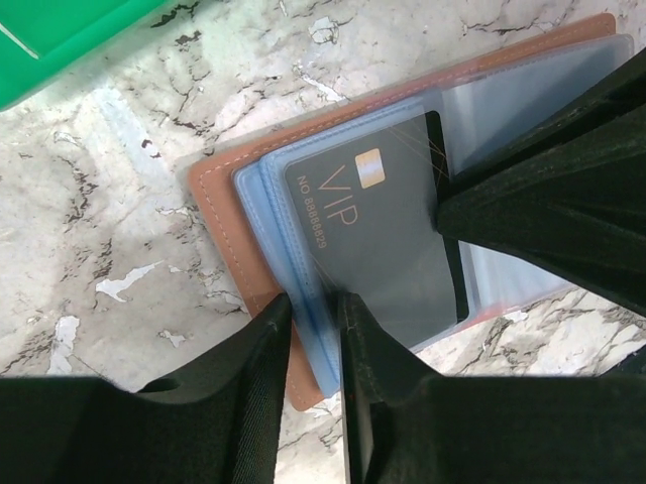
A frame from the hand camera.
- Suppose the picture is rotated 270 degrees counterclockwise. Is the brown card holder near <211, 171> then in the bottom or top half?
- top
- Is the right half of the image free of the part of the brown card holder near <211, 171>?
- yes
